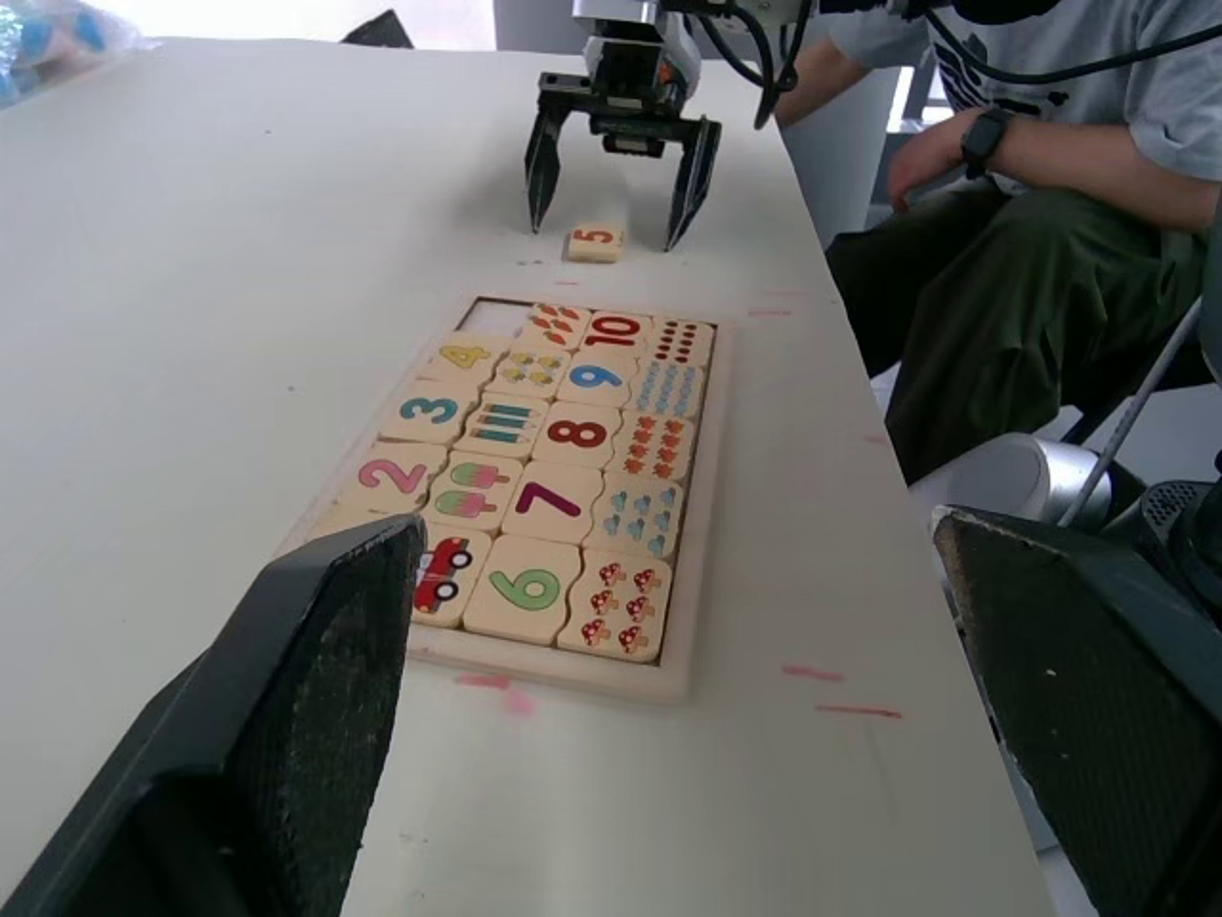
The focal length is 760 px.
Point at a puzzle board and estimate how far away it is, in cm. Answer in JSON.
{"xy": [548, 444], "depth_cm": 27.0}
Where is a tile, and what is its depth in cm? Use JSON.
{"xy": [520, 602], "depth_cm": 21.5}
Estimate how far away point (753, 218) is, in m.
0.442
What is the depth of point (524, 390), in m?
0.295
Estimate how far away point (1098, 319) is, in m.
0.826
